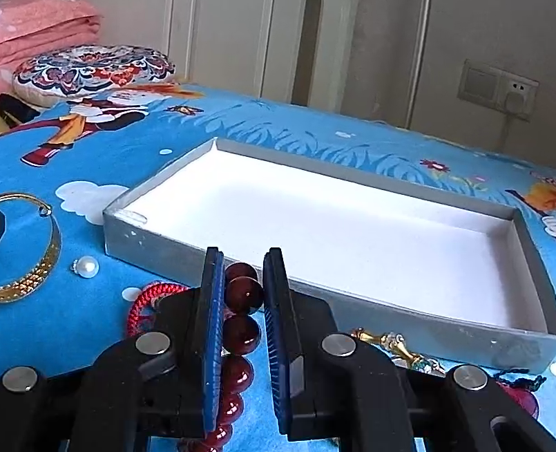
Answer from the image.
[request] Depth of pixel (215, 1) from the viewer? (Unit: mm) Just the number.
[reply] 970
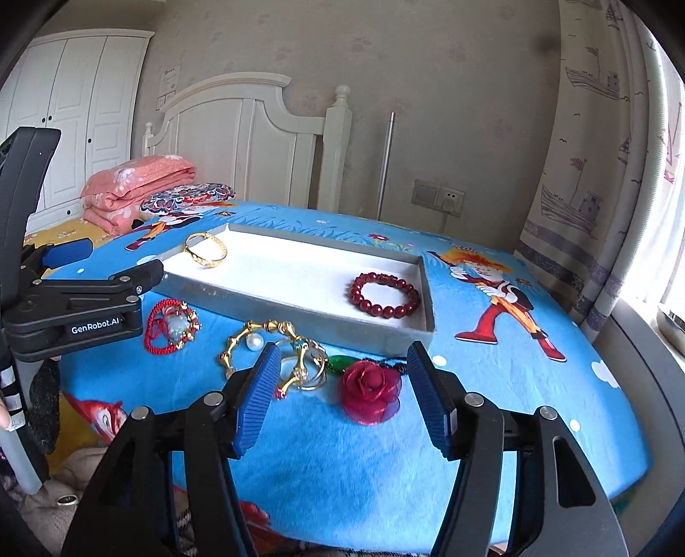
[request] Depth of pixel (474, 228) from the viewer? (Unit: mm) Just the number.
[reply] 809
